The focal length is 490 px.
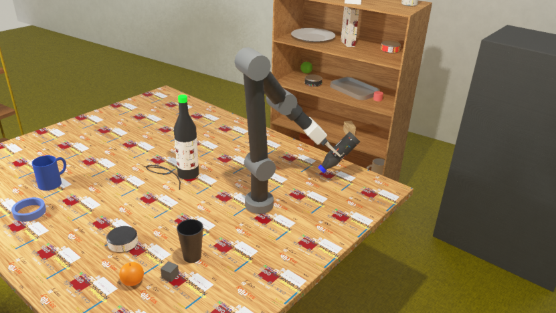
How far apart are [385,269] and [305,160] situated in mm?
734

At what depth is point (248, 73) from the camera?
1286 mm

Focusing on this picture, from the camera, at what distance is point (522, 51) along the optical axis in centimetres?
183.8

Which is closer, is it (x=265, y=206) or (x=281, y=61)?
(x=265, y=206)

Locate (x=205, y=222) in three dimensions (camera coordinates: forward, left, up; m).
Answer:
(1.505, 0.227, -0.205)

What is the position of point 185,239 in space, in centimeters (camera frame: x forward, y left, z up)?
(129.4, 24.7, -22.1)

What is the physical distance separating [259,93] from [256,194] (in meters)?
0.348

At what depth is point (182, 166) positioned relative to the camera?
168.1 centimetres

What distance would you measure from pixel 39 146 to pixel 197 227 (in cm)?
91.1

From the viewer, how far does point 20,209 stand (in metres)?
1.532

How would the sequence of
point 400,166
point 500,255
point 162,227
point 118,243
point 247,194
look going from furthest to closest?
point 400,166
point 500,255
point 247,194
point 162,227
point 118,243

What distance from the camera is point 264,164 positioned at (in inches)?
57.67

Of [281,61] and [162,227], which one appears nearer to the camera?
[162,227]

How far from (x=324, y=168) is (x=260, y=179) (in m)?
0.286

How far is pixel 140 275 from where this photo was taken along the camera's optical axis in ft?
4.104

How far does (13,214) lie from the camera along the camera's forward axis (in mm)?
1483

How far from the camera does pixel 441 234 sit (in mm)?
2390

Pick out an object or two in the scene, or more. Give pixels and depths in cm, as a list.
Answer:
- bottle (185, 142): 163.3 cm
